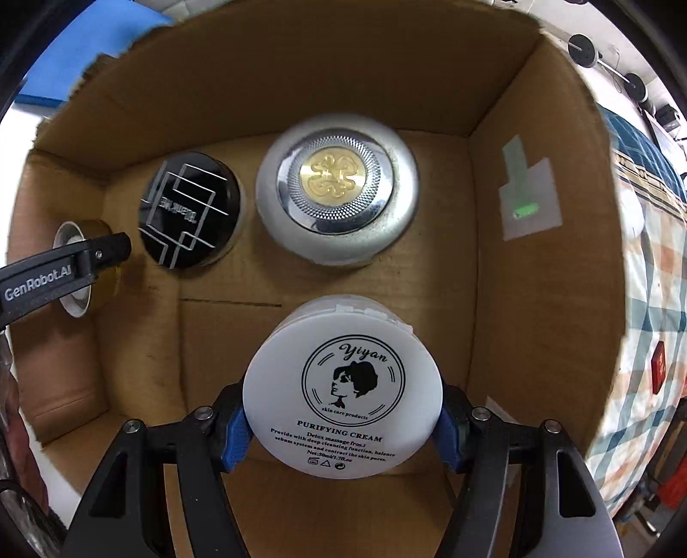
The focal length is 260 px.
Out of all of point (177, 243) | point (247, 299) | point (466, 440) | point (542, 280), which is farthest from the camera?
point (247, 299)

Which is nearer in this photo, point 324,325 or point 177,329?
point 324,325

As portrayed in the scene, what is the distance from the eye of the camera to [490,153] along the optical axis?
118 millimetres

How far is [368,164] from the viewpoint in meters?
0.09

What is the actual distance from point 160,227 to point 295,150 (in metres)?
0.10

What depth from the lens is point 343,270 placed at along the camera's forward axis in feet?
0.50

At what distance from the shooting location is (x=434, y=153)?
143 millimetres

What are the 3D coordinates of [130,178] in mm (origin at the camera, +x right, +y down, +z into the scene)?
(-186, -101, 164)

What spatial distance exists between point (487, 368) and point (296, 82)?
0.613 ft

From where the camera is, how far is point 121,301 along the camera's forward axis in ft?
0.56

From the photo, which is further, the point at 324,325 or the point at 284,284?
the point at 284,284

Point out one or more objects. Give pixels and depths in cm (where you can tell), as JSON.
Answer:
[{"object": "black-lidded jar", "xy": [189, 215], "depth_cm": 13.1}, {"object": "white cream jar", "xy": [342, 397], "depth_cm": 8.0}, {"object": "plaid cloth", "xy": [653, 301]}, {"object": "label", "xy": [530, 200], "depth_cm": 9.0}, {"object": "gold jar", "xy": [107, 284]}]

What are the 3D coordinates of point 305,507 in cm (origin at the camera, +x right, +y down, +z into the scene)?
(-2.1, 13.4, 12.4)

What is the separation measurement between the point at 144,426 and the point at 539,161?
0.18 metres

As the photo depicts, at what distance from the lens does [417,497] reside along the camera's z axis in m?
0.13

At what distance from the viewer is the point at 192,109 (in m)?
0.11

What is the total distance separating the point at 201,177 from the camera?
128mm
